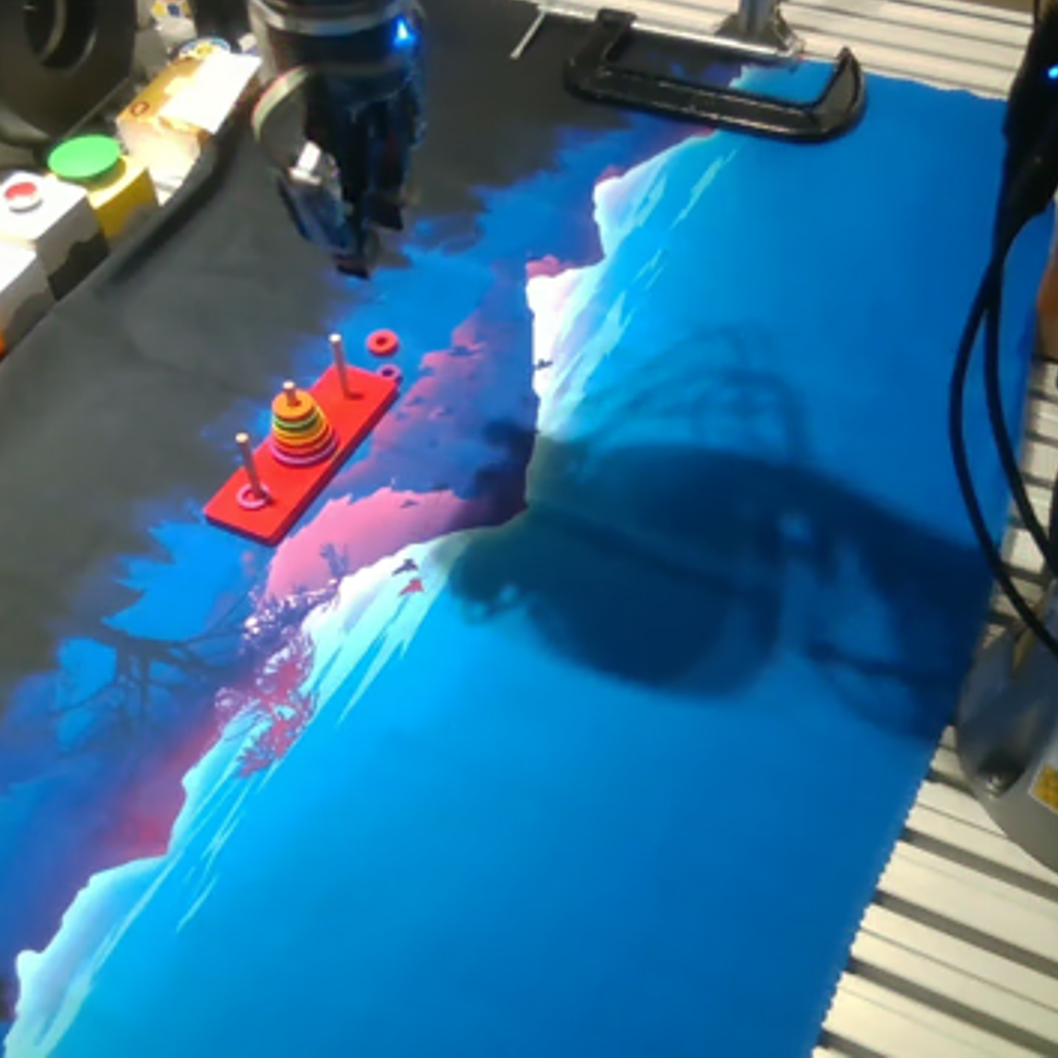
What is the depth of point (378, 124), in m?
0.783
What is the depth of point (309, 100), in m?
0.728
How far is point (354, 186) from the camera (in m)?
0.778
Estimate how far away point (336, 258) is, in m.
0.817
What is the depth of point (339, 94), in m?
0.721
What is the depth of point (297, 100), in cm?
73.2
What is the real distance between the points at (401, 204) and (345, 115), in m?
0.121
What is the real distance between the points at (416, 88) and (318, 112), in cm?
10.2
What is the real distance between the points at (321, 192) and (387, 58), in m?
0.079
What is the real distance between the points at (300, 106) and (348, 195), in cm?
6.3
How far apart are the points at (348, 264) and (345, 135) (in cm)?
8.8
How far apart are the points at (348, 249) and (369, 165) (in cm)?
5.4
